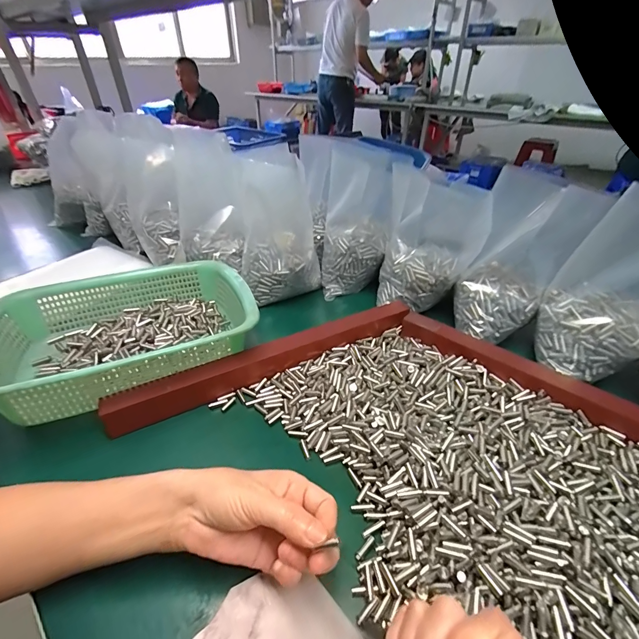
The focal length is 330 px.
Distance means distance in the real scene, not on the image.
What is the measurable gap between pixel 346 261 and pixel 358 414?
27.9cm

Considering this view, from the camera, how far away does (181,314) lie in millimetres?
473

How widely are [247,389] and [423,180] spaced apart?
35.5 cm

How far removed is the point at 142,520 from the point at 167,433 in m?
0.142

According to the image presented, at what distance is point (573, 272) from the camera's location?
399mm

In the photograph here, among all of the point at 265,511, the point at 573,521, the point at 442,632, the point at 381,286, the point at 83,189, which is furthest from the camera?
the point at 83,189

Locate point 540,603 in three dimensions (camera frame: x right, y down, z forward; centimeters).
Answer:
(14.5, 18.6, 21.9)

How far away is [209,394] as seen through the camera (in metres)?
0.384

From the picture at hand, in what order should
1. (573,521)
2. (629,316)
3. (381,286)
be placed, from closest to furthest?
(573,521), (629,316), (381,286)

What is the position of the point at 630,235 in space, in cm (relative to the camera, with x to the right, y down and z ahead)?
(32.5, -8.8, 34.9)

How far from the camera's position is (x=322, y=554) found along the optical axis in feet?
0.689

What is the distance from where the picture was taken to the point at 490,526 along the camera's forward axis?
25.5 centimetres

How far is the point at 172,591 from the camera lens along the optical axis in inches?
9.53

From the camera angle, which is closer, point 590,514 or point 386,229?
point 590,514

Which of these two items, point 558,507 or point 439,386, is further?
point 439,386

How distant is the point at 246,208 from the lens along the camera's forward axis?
0.566m

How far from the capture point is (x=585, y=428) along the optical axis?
351 millimetres

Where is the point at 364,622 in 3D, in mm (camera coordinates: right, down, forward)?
(31, 208, 229)

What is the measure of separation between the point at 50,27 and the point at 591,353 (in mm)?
1792

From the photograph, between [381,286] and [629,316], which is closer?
[629,316]

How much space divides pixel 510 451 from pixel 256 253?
1.380 ft

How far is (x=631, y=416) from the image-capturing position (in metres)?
0.340

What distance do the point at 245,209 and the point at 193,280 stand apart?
0.494 feet
